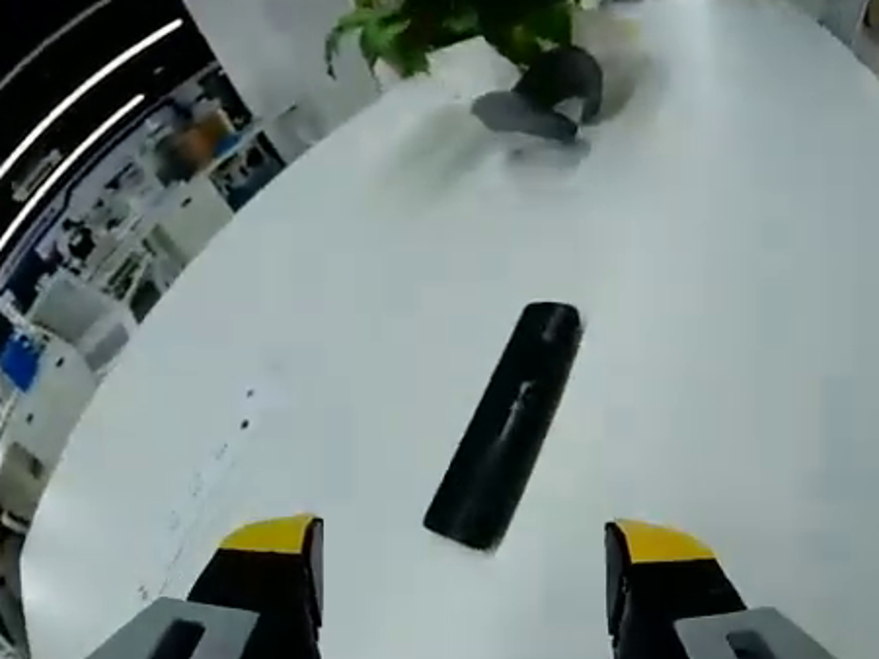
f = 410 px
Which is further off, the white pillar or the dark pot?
The white pillar.
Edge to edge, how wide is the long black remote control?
4.1 centimetres.
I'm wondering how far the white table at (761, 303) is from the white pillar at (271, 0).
297.4 centimetres.
